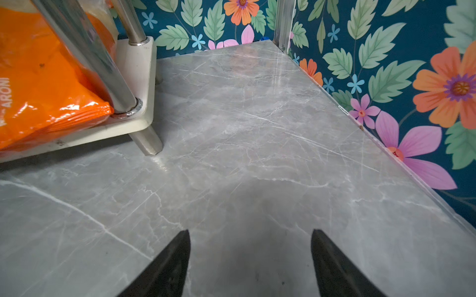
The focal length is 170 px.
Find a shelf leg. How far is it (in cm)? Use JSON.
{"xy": [146, 138], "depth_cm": 19.2}
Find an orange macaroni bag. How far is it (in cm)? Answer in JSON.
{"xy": [52, 104], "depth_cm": 12.1}
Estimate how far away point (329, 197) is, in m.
0.179
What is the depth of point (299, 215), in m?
0.168
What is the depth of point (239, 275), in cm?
13.9
